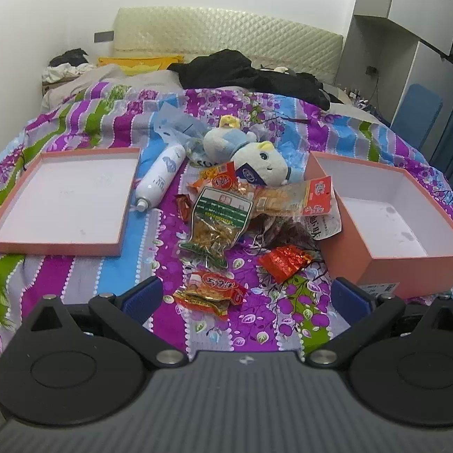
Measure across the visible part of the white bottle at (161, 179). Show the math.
Real span ≈ 5.6 cm
Edges: (147, 171), (170, 184)
Apparent span = √((170 − 147)² + (184 − 171)²) = 26 px
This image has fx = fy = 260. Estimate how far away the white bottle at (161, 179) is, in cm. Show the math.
Depth = focal length × real span / apparent span = 260 × 5.6 / 26 = 56.0 cm
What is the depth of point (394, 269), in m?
0.341
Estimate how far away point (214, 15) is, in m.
1.494
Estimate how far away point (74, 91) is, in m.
0.819
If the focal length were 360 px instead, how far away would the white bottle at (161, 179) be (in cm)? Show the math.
Depth = focal length × real span / apparent span = 360 × 5.6 / 26 = 77.5 cm
